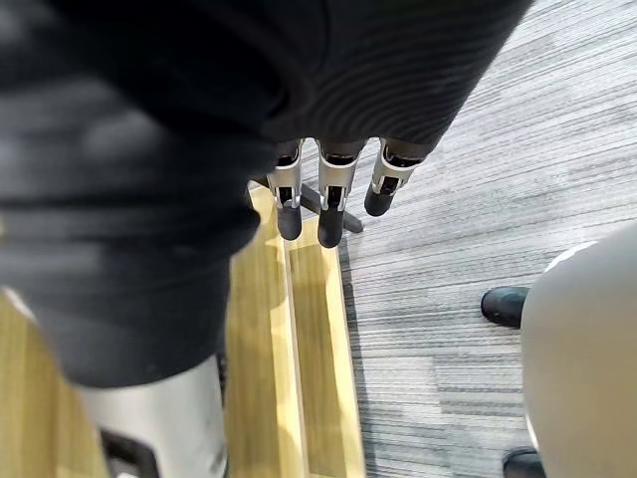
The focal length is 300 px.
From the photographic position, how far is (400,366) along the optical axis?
1.882 feet

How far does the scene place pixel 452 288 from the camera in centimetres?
54.4

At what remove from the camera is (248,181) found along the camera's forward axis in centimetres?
7.1

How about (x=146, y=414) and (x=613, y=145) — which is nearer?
(x=146, y=414)

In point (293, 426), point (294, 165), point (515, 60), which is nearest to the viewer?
point (294, 165)

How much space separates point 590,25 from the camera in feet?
1.615

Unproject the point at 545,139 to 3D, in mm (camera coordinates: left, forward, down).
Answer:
(-399, 504, -191)

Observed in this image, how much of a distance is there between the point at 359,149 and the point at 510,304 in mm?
478

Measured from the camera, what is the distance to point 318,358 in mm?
543

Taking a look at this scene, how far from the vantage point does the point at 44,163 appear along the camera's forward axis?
1.94 inches

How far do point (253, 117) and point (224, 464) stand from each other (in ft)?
0.316

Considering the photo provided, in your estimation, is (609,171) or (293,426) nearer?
(293,426)

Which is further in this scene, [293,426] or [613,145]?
[613,145]

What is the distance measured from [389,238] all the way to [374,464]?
0.440m

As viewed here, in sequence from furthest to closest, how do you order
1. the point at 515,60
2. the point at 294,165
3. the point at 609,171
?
the point at 515,60
the point at 609,171
the point at 294,165

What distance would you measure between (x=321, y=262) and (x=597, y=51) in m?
0.588

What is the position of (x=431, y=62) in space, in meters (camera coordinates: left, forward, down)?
(-0.025, 0.063, -0.040)

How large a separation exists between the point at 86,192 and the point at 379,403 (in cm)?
64.1

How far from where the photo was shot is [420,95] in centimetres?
7.3

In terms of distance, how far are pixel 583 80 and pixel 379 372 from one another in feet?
2.050

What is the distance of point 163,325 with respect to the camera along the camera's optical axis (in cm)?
6.5

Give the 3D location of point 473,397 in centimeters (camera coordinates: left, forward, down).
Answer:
(-27.6, 50.7, 24.6)

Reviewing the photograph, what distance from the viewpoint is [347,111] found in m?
0.077
